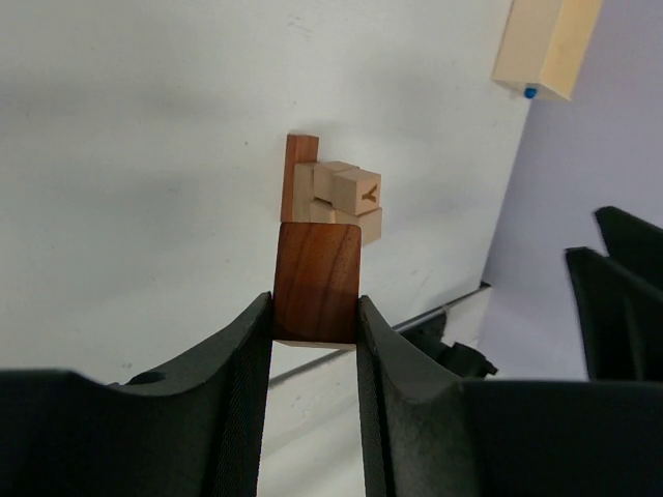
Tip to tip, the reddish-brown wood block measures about 4.2 cm.
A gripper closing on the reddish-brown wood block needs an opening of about 2.9 cm.
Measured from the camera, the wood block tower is 35.3 cm away.
